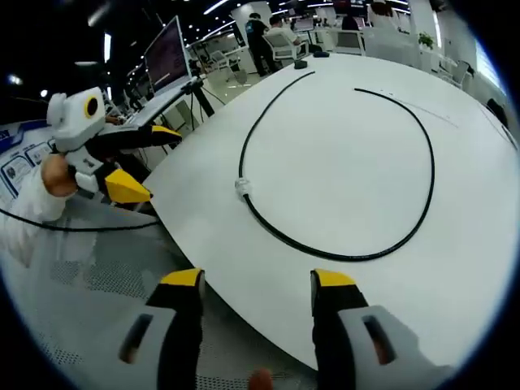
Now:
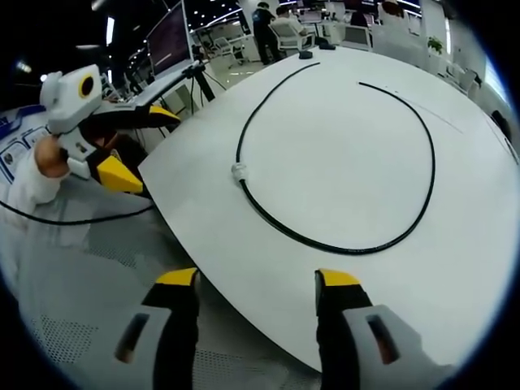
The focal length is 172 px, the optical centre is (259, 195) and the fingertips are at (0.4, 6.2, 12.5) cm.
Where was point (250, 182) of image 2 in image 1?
[253, 196]
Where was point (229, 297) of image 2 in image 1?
[236, 307]
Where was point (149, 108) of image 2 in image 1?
[151, 127]
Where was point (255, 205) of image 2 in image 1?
[260, 218]
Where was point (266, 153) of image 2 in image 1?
[267, 167]
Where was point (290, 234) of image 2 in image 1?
[293, 244]
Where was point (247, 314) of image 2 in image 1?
[253, 323]
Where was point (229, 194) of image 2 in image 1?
[233, 210]
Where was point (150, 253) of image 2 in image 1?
[157, 269]
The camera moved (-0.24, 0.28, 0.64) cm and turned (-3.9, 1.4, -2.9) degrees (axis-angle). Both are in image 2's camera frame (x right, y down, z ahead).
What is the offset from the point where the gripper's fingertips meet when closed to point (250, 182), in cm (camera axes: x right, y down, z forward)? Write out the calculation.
Same point in image 1: (253, 196)
Lens distortion: small
Corrected for the turn = (253, 196) rotated by (3.9, -1.4, 2.9) degrees = (249, 184)
Shift in y = 184 - 182 = 2 px, too small to triangulate
Estimated depth: about 25.7 cm
Right of the camera: about -1.4 cm
Down from the camera: about -2.1 cm
From the fingertips = (right, down, depth) - fingertips = (-1.4, -2.1, 25.7) - (0.4, 6.2, 12.5) = (-1.8, -8.3, 13.2) cm
Between the fingers? no
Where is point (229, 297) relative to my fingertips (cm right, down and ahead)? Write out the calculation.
Same point in image 1: (236, 307)
Lens distortion: too large to triangulate
Estimated depth: about 17.4 cm
Right of the camera: about -3.5 cm
Down from the camera: about 12.0 cm
From the fingertips = (right, down, depth) - fingertips = (-3.5, 12.0, 17.4) - (0.4, 6.2, 12.5) = (-3.9, 5.8, 4.9) cm
Between the fingers? no
